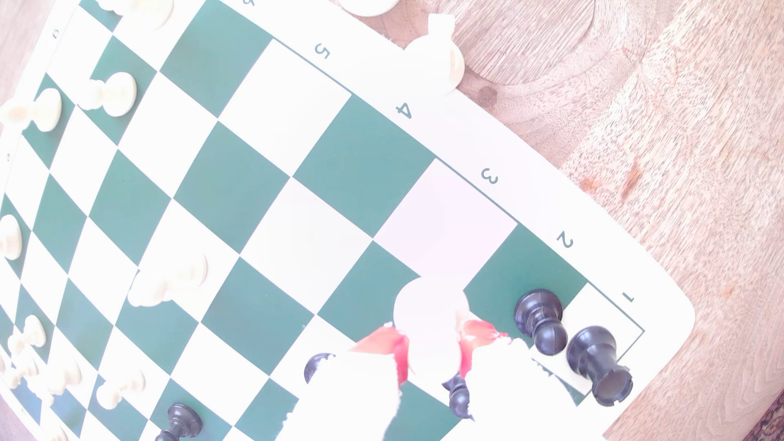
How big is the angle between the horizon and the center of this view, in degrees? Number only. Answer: 78
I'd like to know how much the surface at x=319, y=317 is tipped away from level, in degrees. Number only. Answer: 0
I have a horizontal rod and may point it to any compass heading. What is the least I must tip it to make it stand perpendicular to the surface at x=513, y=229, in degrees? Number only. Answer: 90
